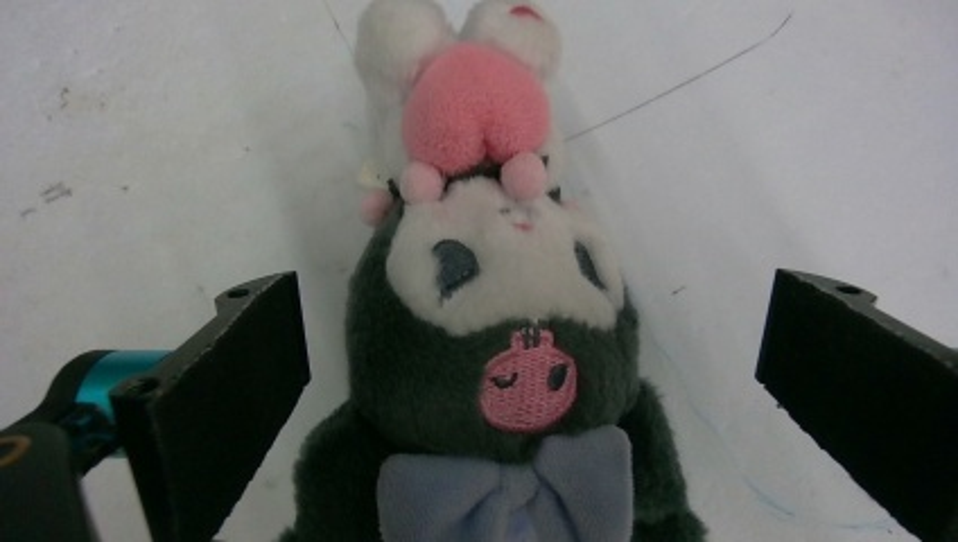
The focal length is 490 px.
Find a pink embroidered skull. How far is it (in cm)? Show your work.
Location: (527, 398)
Edge pixels: (527, 330), (527, 432)
Span in pixels = 432 - 330 = 102 px
Actual span: about 1.8 cm
Depth = focal length * actual span / span in pixels = 490 * 1.8 / 102 = 8.6 cm
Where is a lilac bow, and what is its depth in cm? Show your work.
Location: (453, 500)
Edge pixels: (378, 484), (631, 484)
Span in pixels = 631 - 378 = 253 px
Actual span: about 4.5 cm
Depth = focal length * actual span / span in pixels = 490 * 4.5 / 253 = 8.7 cm
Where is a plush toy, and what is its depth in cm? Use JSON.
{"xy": [493, 441], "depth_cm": 8.5}
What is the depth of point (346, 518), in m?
0.093
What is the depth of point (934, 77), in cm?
15.1
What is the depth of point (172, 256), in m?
0.143
